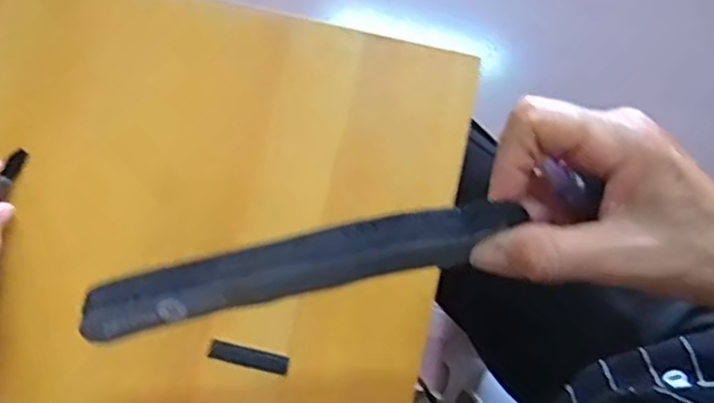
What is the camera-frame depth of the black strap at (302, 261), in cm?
29.0
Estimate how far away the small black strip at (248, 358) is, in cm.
38.5
